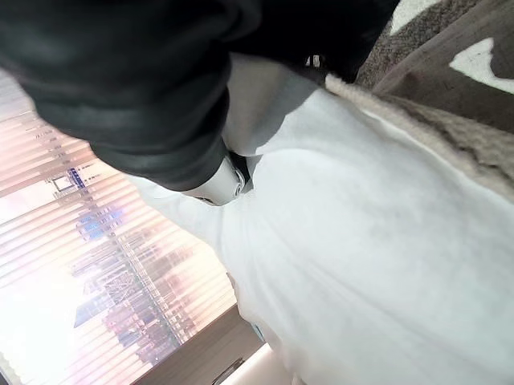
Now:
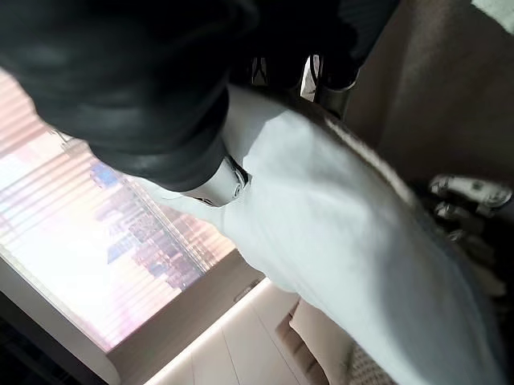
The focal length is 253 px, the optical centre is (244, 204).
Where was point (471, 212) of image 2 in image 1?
moved
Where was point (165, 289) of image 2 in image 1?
[134, 364]
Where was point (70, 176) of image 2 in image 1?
[55, 225]
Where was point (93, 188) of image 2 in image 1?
[76, 240]
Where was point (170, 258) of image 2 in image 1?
[145, 325]
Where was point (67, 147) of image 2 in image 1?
[59, 196]
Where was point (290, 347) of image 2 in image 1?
out of view
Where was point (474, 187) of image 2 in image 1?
moved
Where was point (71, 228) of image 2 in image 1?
[42, 281]
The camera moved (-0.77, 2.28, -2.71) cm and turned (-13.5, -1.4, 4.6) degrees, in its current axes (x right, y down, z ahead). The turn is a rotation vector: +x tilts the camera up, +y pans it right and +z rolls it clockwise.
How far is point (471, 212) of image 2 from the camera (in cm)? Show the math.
Same point in image 1: it moved, so can't triangulate
Depth ~ 16.0 cm
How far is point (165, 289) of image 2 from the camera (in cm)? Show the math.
Same point in image 1: (134, 364)
Lens distortion: small
Without the rotation = (134, 364) rotated by (13.5, 1.4, -4.6) degrees = (162, 296)
Shift in y = 296 - 289 = 7 px, too small to triangulate
Depth ~ 150.0 cm
